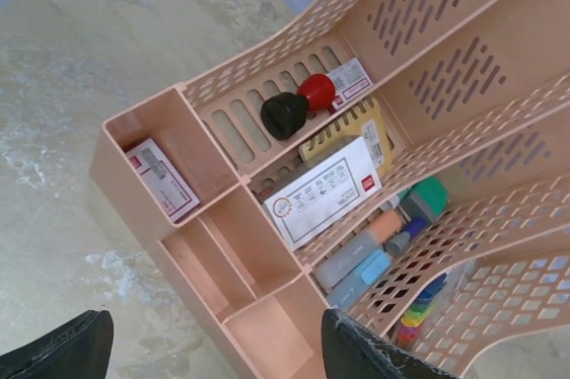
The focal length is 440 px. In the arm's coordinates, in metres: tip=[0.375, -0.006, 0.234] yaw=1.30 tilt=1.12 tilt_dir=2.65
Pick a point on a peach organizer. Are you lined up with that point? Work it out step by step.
Peach organizer: at (516, 79)
Going straight down, the gripper lands at: (111, 339)
Offset right in the picture ≈ 0.301 m
Offset up in the picture ≈ 0.220 m
Picture right, in the arm's axes = (cos(yaw), sin(yaw)) = (cos(1.30), sin(1.30)) = (0.267, 0.964)
Picture up, in the arm's axes = (-sin(yaw), cos(yaw)) = (-0.964, 0.267)
Move = offset right · picture right + offset up · picture up = 0.301 · (0.267, 0.964) + 0.220 · (-0.964, 0.267) = (-0.132, 0.349) m
New position = tip + move = (0.375, -0.006) + (-0.132, 0.349) = (0.243, 0.343) m
Length of the move = √((-0.132)² + 0.349²) = 0.373 m
Lined up (within 0.02 m)? 0.373 ≥ 0.02, so no
